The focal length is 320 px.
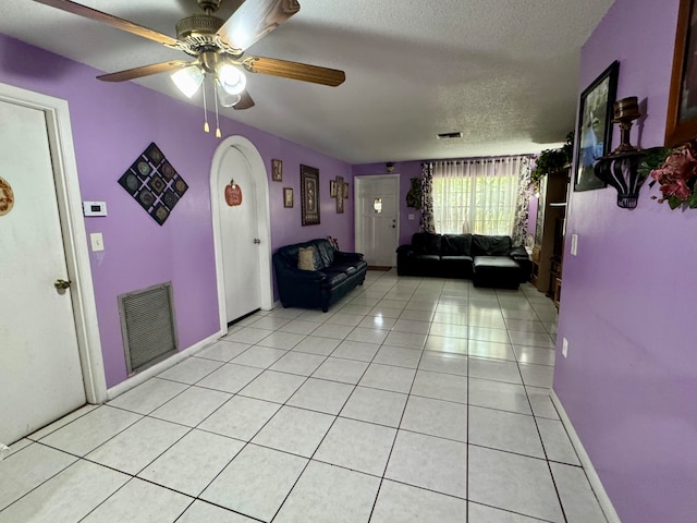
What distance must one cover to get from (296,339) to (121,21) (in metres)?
2.78

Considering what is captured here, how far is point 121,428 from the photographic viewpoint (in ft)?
6.69

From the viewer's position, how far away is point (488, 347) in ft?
10.4

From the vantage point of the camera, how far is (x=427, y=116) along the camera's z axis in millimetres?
3385

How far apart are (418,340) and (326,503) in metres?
2.03

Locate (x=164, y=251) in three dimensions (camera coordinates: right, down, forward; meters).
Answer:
(-1.57, -0.09, 2.76)

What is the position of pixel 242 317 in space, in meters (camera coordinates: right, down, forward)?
(-1.34, 0.71, 4.05)

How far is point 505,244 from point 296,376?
16.7 feet

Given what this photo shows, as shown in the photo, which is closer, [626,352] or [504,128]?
[626,352]

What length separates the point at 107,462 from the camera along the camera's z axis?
1761mm

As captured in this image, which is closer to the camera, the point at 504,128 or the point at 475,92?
the point at 475,92

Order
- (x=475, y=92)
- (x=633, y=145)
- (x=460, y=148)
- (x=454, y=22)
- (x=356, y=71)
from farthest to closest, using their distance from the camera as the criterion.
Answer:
(x=460, y=148)
(x=475, y=92)
(x=356, y=71)
(x=454, y=22)
(x=633, y=145)

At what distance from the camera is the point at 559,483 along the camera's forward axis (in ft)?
5.22

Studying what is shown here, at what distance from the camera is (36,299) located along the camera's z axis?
2020mm

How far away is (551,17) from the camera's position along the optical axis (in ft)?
5.49

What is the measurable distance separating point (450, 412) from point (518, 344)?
147 centimetres

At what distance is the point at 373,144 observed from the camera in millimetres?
4871

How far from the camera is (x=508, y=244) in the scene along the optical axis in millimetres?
6168

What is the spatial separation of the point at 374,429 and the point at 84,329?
2077 millimetres

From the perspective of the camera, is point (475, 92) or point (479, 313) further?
point (479, 313)

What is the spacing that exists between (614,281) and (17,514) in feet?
9.57

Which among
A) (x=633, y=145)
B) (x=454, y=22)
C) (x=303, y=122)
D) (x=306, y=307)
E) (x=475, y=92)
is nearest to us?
(x=633, y=145)

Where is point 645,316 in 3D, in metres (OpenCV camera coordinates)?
(1.11, 0.21, 1.21)
